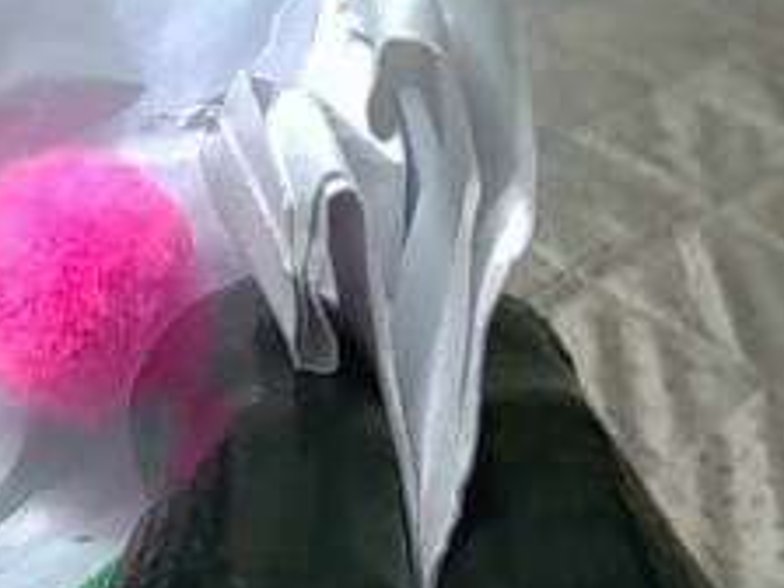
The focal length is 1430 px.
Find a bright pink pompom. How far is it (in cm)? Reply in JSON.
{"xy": [78, 274], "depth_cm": 10.3}
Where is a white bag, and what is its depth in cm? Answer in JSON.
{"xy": [271, 22], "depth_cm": 10.9}
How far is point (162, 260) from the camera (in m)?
0.102
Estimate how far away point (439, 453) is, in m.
0.070
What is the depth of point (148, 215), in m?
0.103
